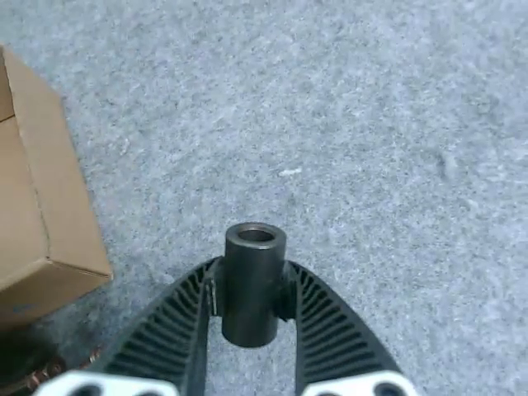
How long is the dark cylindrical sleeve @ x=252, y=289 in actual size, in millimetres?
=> 41mm.
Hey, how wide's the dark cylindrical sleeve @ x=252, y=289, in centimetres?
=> 1.7cm.
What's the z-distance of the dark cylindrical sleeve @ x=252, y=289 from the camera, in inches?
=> 4.6in.
